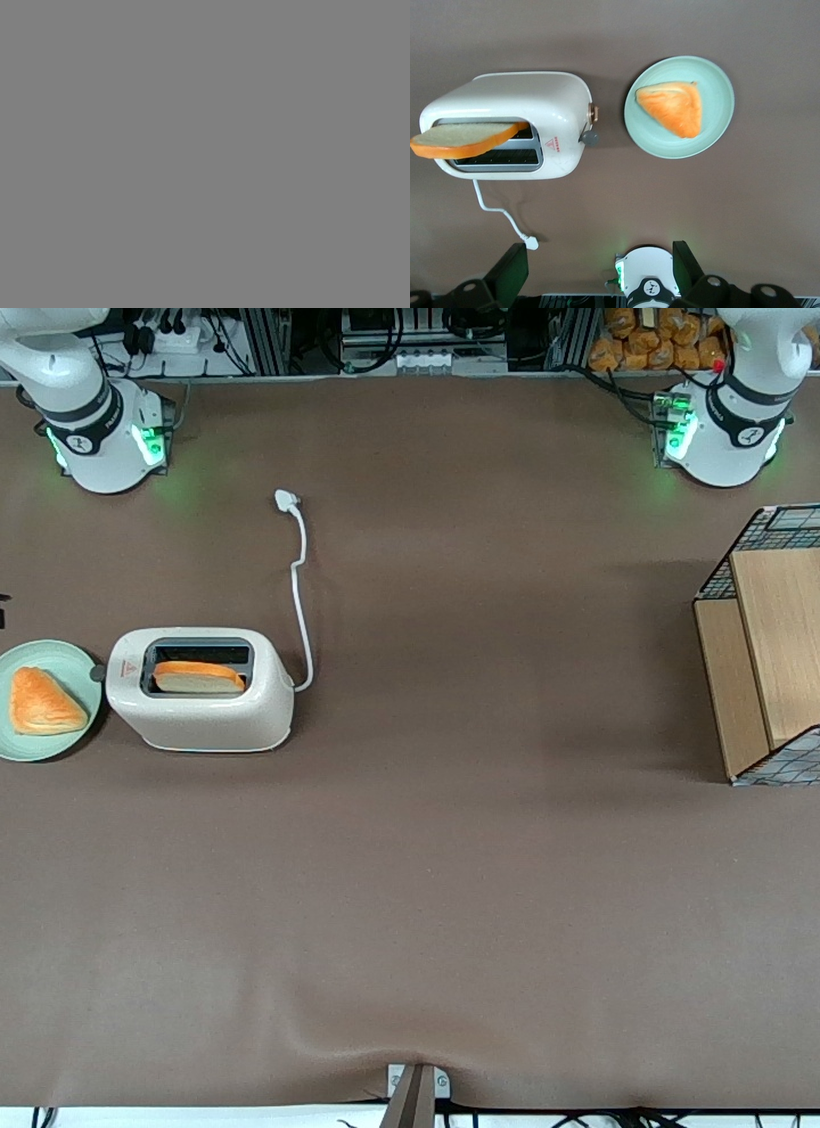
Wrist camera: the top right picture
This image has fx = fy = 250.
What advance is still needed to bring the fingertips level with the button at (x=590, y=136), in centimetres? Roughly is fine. 21 cm along the approach axis.
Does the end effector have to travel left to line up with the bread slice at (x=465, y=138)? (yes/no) Yes.
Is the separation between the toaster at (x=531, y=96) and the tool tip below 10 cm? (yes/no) No.
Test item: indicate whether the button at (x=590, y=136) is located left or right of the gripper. Left, I think.
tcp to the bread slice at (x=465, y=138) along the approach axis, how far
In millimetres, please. 140 mm from the fingertips.
